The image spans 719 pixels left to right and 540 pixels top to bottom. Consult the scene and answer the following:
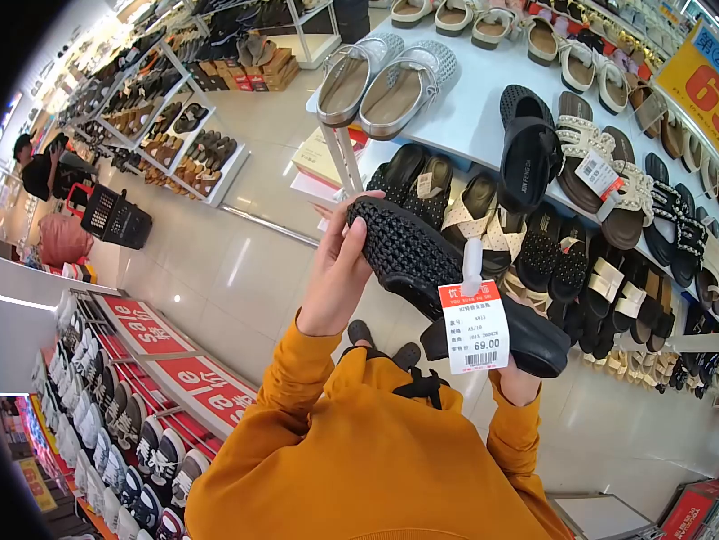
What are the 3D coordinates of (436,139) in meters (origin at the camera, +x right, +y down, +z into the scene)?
(0.099, -0.177, 0.332)

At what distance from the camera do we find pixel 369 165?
0.690 meters

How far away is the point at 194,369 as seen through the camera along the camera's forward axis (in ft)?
3.894

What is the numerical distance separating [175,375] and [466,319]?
1.299 m

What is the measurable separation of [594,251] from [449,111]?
56.4cm

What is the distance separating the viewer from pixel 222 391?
111.7 cm

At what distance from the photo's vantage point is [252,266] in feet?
5.624

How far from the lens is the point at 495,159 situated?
0.321 m

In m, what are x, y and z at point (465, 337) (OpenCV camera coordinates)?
(0.073, 0.046, 0.177)

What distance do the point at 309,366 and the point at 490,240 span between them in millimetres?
463

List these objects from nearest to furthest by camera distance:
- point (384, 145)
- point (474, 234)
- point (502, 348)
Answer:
1. point (502, 348)
2. point (474, 234)
3. point (384, 145)

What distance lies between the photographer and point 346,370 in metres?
0.596

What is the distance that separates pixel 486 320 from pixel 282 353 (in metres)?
0.232

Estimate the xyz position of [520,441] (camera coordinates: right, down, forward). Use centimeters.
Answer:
(20.6, 22.8, 26.8)

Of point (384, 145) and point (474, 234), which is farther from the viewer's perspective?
point (384, 145)

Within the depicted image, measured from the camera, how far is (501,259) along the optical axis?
0.574 metres

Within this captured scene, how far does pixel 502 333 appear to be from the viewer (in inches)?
6.75

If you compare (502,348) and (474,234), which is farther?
(474,234)

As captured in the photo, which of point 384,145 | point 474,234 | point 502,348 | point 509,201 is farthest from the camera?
point 384,145

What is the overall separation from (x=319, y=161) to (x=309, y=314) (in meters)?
0.785

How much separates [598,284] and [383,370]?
0.570 metres

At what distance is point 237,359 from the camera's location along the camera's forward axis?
158.6 cm
